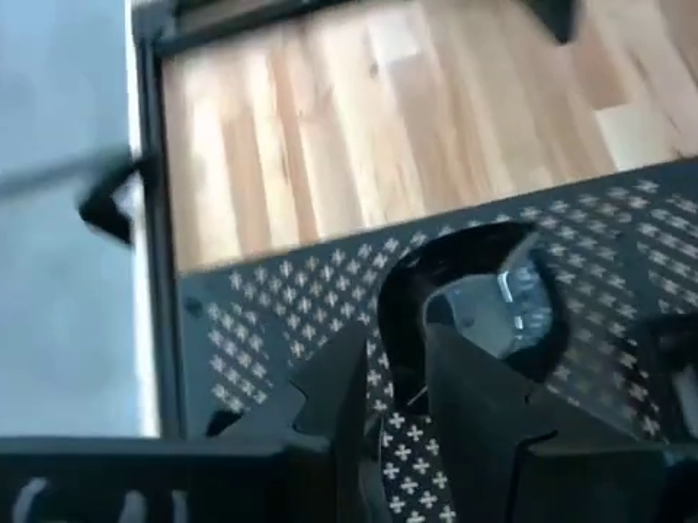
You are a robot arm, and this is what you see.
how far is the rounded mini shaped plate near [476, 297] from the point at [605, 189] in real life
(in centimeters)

Around 9.8 cm

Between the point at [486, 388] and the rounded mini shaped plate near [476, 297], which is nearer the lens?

The point at [486, 388]

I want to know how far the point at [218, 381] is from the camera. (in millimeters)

Around 271 mm

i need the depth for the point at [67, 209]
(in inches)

Around 58.7 in

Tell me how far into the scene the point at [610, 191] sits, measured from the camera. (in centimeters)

Around 25.7 cm

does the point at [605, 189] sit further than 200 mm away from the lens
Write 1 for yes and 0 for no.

1

